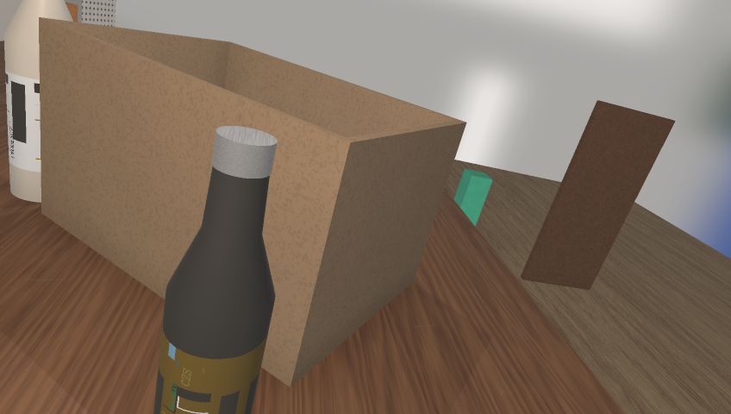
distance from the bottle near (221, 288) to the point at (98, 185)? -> 31.5 centimetres.
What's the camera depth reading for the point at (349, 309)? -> 44.0 centimetres.
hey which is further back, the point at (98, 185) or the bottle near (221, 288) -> The point at (98, 185).
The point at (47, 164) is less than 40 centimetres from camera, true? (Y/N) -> N.
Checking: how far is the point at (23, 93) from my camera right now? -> 50.9 centimetres.
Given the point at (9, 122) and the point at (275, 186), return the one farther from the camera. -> The point at (9, 122).
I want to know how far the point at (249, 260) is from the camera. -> 24.0 centimetres.
